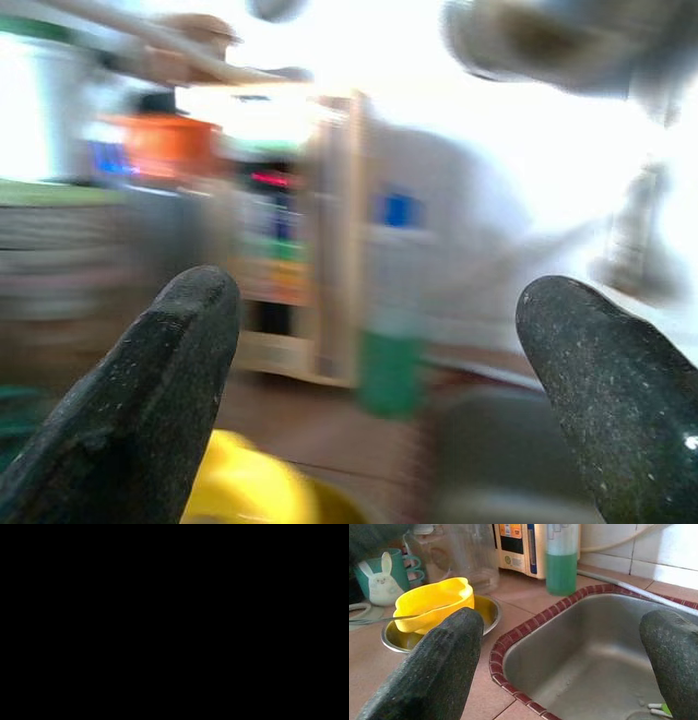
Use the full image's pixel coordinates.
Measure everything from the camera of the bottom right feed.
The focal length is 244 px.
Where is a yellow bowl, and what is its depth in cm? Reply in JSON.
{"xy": [433, 602], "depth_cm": 39.2}
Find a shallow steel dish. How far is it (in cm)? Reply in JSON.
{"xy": [488, 612], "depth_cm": 38.6}
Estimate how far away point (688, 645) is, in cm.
7.1
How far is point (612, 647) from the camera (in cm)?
51.3
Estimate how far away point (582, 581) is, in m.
0.524
